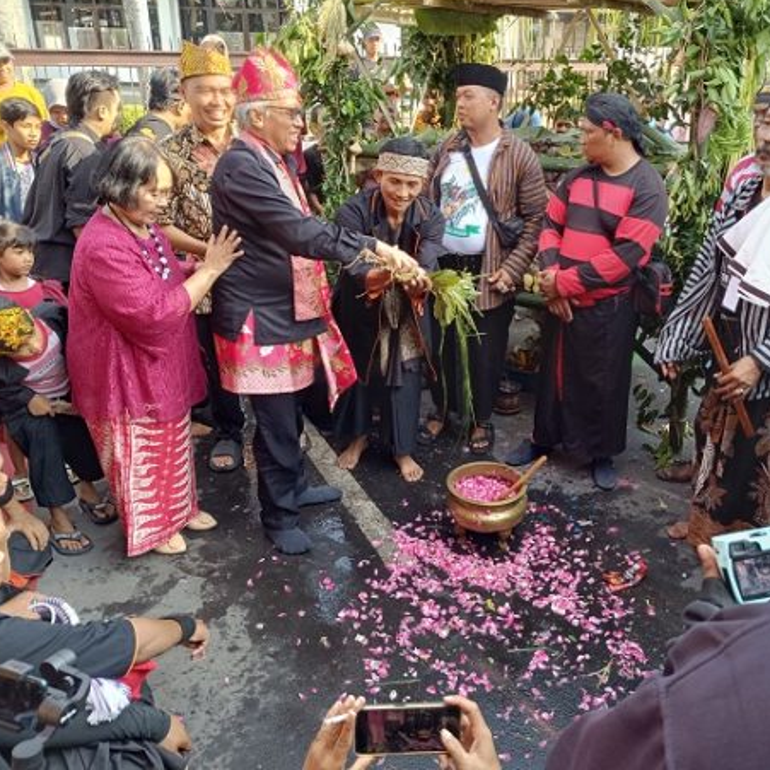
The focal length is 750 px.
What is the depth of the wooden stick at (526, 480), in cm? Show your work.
Edges: (544, 455), (504, 501)
Actual size ≈ 29.4 cm
Size in pixels = √((544 − 504)² + (501 − 455)²) = 61 px
Distance = focal length × actual size ÷ size in pixels = 750 × 29.4 ÷ 61 = 361.5 cm
